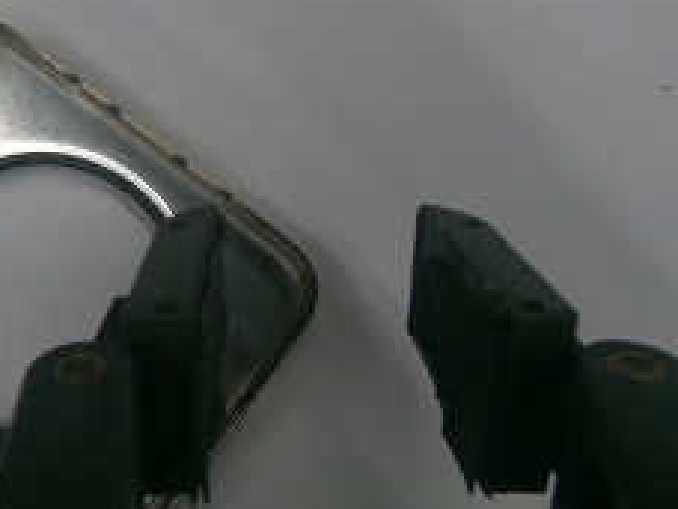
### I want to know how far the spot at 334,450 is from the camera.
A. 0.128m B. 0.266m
A

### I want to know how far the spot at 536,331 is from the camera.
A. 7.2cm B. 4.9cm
A

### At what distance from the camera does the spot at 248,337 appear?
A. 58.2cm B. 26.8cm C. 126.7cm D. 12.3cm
D

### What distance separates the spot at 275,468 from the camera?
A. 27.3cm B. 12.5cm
B

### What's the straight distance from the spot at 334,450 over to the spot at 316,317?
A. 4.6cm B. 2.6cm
B

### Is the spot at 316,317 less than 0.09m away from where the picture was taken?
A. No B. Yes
A

